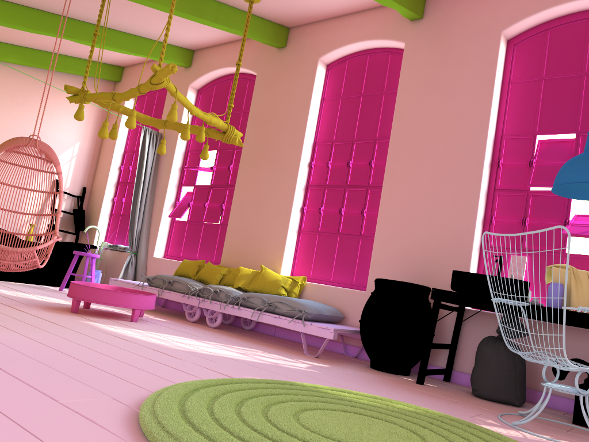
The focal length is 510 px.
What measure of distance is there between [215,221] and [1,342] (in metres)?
4.56

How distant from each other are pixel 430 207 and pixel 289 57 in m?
3.10

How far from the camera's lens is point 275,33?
22.5 ft

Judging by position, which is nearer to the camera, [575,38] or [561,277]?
[561,277]

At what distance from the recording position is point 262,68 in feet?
23.8

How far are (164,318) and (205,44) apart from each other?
14.4 feet

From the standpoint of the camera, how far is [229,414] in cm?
211

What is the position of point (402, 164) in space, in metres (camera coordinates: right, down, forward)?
(1.18, -0.68, 5.57)

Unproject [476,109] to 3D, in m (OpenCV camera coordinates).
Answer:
(1.85, -1.19, 5.18)

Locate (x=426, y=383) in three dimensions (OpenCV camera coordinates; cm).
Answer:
(114, 135, 441)

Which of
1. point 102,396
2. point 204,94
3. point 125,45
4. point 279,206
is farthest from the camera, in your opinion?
point 204,94

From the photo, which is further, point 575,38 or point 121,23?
point 121,23

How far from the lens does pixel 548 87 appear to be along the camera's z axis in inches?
197

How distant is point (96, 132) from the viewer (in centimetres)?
946

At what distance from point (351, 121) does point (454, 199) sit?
1865 millimetres

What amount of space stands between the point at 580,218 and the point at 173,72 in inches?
155

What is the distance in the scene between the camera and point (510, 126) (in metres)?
5.16

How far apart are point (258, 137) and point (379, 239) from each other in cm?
246

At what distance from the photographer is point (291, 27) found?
705cm

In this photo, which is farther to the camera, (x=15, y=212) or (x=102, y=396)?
(x=15, y=212)

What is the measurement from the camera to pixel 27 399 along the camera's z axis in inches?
79.8

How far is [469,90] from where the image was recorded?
5.27 m

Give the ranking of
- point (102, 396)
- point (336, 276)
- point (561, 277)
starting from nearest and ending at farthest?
point (102, 396) < point (561, 277) < point (336, 276)
